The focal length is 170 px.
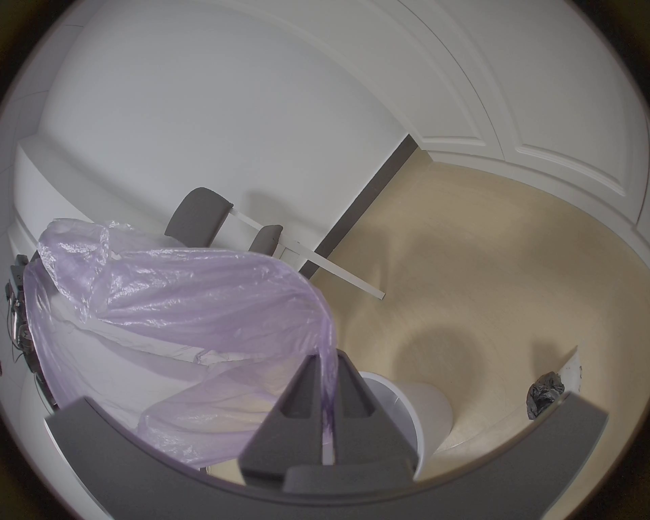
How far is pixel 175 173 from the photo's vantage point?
651mm

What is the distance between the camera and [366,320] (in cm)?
61.3

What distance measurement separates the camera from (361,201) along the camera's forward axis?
92.0 cm

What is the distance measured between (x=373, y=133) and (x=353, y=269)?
68.8cm

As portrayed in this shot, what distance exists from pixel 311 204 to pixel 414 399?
875 millimetres

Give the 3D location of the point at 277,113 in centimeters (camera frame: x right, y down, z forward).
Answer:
(-21.2, -65.6, 62.8)

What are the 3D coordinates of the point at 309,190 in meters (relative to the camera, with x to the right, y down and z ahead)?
(-0.076, -0.353, 0.847)

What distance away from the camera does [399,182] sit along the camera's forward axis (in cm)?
80.7

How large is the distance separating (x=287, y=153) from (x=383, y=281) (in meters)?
0.708

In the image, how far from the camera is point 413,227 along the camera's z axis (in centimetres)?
62.5

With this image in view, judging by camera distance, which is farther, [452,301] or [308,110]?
[308,110]

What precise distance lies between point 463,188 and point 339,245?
0.691m

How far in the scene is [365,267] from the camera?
2.474 feet

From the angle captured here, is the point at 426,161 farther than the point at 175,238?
Yes

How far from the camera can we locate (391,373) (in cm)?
43.6

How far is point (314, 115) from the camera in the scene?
0.660m

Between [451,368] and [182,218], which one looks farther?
[182,218]

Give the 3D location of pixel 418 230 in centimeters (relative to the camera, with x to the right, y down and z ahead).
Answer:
(34.7, -11.1, 59.5)

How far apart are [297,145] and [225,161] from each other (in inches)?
13.79

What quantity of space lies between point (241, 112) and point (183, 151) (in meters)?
0.333

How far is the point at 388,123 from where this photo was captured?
720mm

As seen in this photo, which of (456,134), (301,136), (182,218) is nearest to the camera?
(456,134)

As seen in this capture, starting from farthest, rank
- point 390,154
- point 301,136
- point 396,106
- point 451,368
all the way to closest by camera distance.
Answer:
point 390,154 → point 301,136 → point 396,106 → point 451,368
